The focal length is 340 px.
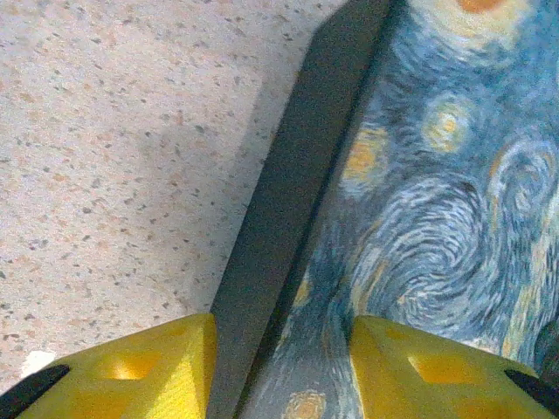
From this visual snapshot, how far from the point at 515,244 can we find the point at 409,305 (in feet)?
0.13

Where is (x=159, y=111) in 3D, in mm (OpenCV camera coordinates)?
(-49, -40, 137)

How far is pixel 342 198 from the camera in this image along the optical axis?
83 mm

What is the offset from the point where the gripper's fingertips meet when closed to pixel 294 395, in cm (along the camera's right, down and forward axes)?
(0.3, 1.5, -0.4)

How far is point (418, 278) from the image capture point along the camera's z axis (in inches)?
3.66

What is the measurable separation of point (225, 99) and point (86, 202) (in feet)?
0.23

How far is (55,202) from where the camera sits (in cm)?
13.3

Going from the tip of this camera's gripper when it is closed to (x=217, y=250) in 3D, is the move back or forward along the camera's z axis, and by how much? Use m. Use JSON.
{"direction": "forward", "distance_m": 0.061}

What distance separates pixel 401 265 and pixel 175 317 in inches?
4.21

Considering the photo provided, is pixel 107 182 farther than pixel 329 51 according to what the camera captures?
Yes

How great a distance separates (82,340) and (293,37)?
15.9cm

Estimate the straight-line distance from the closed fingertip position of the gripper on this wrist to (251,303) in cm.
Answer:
1.5

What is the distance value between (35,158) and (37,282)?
0.163ft

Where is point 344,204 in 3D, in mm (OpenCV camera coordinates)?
(16, -1, 83)

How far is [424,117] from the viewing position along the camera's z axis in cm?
8.6

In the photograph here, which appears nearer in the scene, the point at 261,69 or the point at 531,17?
the point at 531,17

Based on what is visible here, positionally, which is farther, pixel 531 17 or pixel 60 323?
pixel 60 323

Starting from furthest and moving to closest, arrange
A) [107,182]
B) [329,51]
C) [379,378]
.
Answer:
[107,182]
[329,51]
[379,378]

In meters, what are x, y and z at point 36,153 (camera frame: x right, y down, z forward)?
(-0.093, -0.021, 0.128)

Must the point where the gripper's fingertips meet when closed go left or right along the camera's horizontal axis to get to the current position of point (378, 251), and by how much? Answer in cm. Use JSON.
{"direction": "right", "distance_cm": 2.4}

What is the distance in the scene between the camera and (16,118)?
125 mm

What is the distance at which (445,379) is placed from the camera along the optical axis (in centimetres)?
7.0

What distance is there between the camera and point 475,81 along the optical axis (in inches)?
3.47

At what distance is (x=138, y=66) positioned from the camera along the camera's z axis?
0.13m

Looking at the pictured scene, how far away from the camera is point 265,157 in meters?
0.15

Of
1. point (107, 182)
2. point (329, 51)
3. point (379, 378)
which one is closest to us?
point (379, 378)
